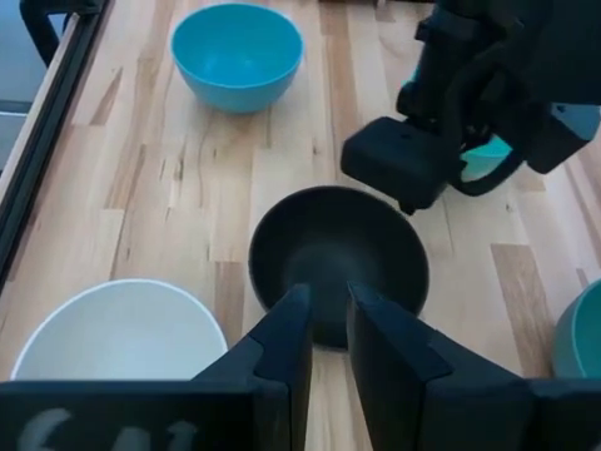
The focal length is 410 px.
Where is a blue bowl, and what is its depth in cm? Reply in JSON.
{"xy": [237, 41], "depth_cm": 51.9}
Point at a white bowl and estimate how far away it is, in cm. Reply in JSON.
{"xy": [133, 331], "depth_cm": 34.3}
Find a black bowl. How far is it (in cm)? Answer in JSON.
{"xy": [333, 238], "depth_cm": 37.6}
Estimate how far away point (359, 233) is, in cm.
37.3
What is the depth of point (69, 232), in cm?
41.3
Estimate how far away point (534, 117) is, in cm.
23.4
